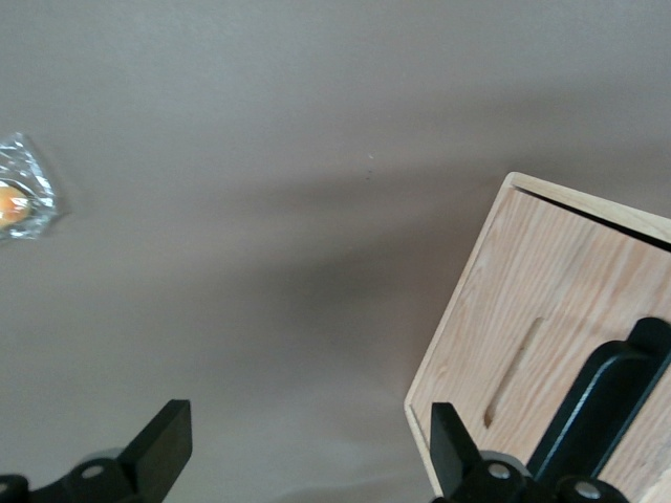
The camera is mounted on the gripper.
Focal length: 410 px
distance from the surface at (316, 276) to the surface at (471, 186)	20 cm
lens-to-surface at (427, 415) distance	49 cm
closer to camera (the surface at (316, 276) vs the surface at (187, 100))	The surface at (187, 100)
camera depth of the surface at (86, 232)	41 cm
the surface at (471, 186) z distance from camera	46 cm
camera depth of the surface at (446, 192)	45 cm
